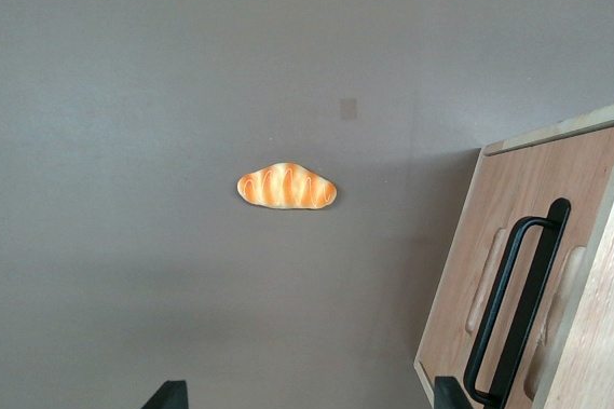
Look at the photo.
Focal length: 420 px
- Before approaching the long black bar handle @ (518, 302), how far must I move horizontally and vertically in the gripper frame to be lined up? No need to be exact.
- right: 17 cm; down: 4 cm
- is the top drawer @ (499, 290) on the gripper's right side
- yes
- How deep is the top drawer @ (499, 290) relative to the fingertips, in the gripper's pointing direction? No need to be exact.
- 19 cm
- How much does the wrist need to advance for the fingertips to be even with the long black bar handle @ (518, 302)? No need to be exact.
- 20 cm
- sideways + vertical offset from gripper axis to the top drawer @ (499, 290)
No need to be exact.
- right: 15 cm; down: 3 cm
